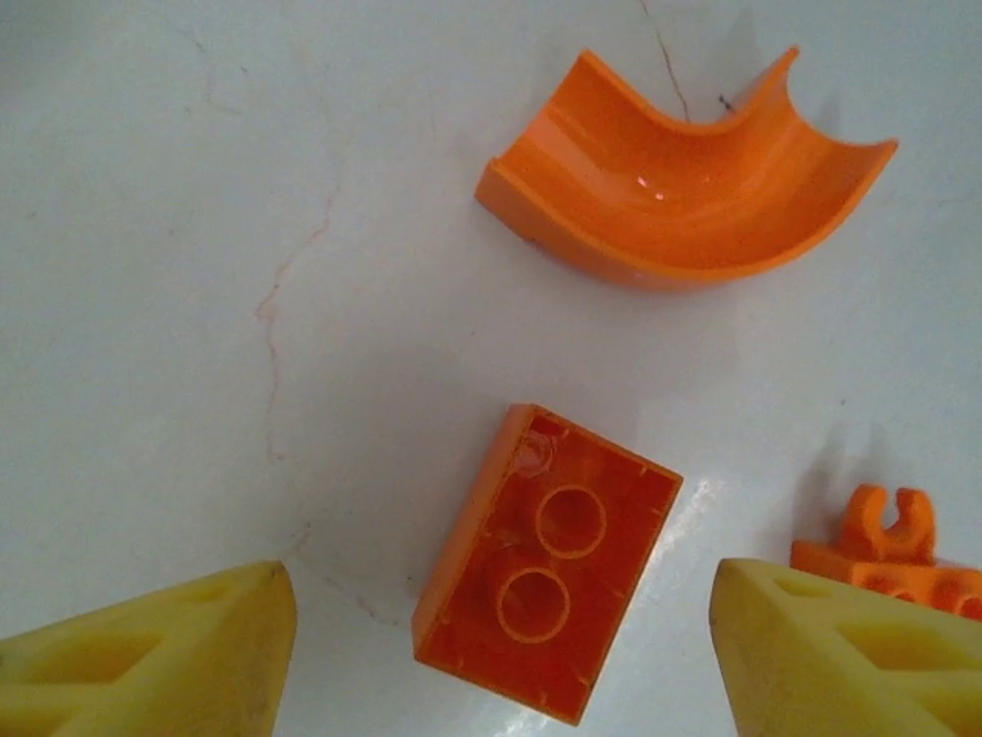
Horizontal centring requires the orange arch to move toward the left.
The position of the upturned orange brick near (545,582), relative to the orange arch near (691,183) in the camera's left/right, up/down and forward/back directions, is 0.032 metres to the left, 0.077 metres down and 0.017 metres back.
